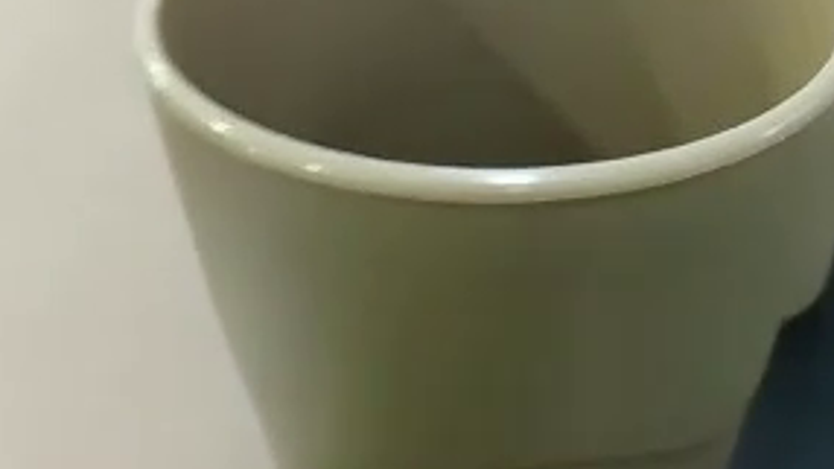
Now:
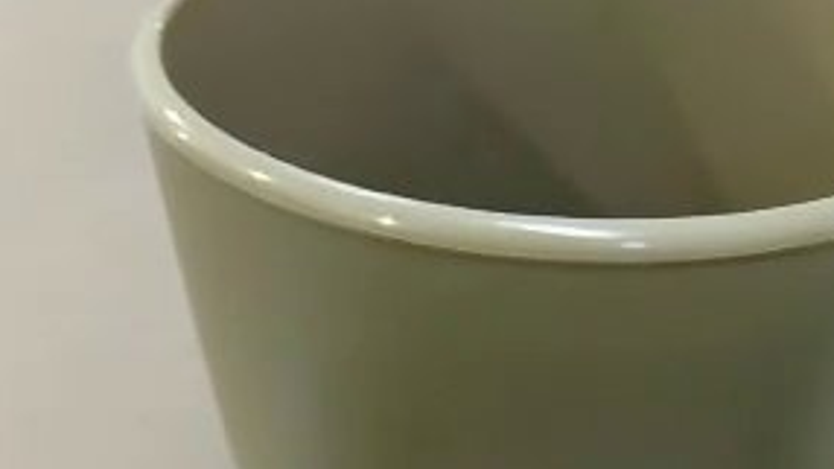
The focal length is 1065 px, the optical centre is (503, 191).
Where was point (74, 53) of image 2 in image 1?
out of view
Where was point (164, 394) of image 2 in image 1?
hidden
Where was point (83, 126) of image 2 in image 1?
out of view
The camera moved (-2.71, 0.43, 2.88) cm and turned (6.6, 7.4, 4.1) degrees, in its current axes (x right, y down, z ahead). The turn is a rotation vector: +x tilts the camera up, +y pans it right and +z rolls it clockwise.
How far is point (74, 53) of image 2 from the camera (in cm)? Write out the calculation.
Match in image 1: out of view, so can't triangulate
Depth by eye: about 49.9 cm
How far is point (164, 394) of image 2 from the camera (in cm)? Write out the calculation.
Match in image 1: hidden, so can't triangulate
Depth by eye: about 28.9 cm
